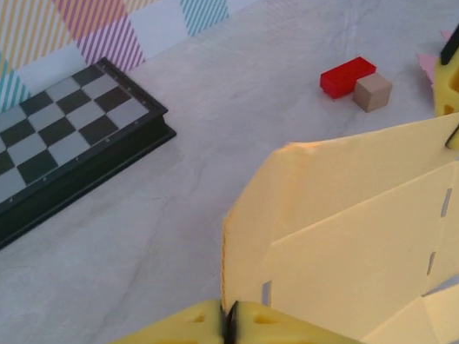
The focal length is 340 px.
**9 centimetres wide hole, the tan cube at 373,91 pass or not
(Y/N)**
Y

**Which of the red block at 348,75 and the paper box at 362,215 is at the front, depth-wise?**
the paper box

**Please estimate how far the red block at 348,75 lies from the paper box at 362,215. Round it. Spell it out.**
thirty-three centimetres

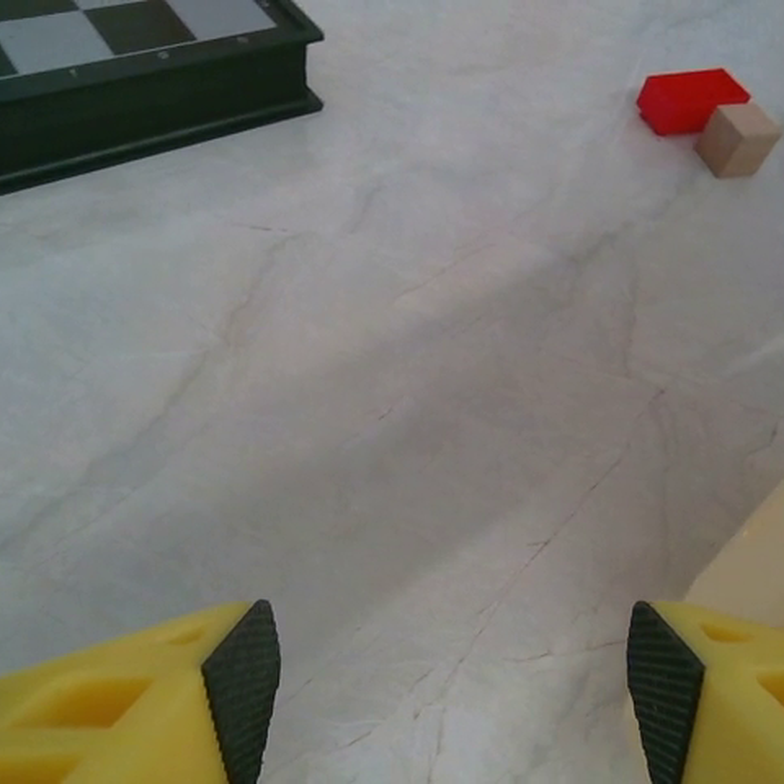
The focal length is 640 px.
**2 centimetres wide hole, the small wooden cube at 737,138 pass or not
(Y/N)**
N

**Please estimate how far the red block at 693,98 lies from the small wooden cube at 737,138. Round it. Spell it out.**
four centimetres

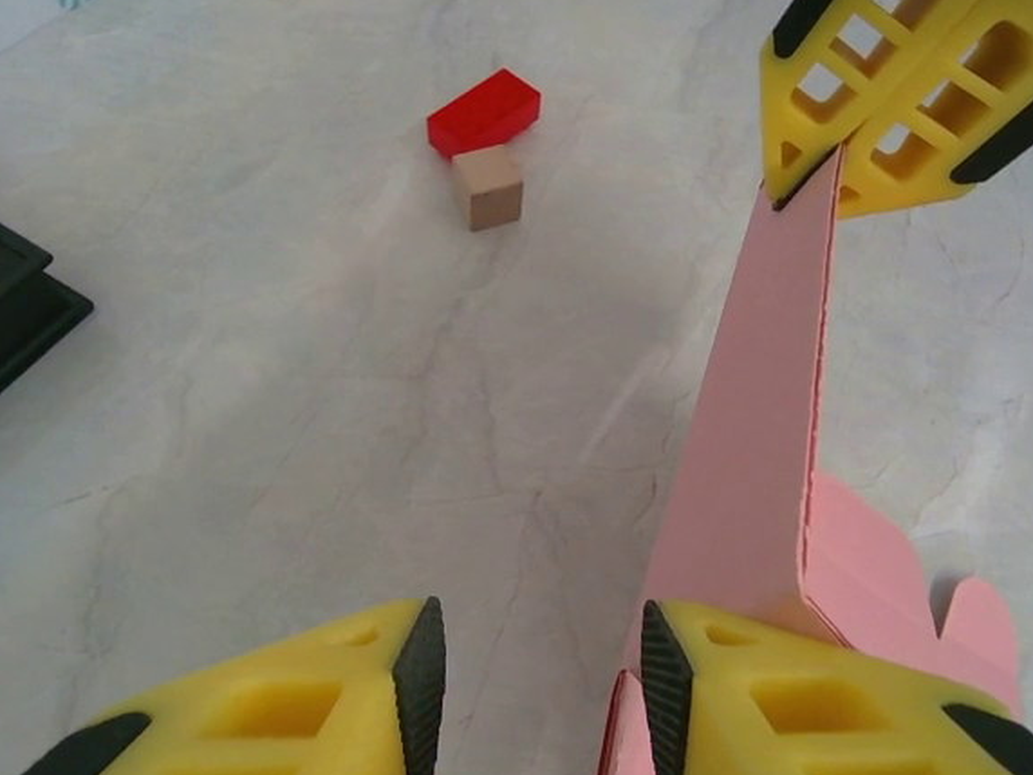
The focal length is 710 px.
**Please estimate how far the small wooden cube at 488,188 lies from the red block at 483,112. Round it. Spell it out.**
six centimetres

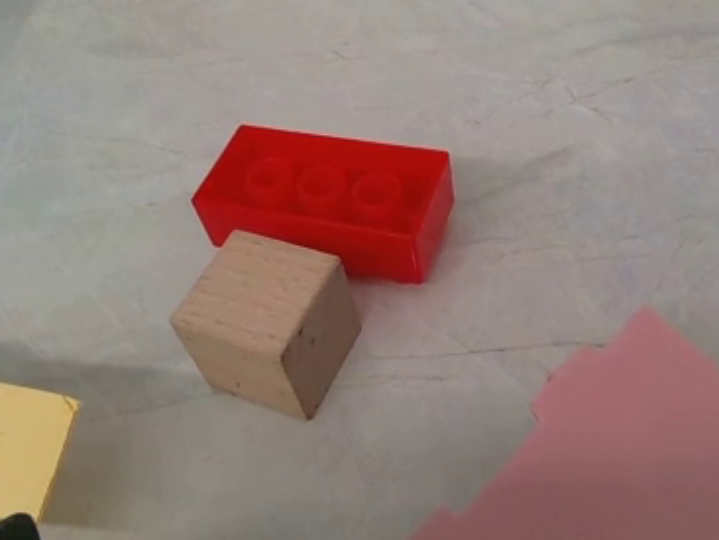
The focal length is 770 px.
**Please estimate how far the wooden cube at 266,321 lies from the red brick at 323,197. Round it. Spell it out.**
four centimetres

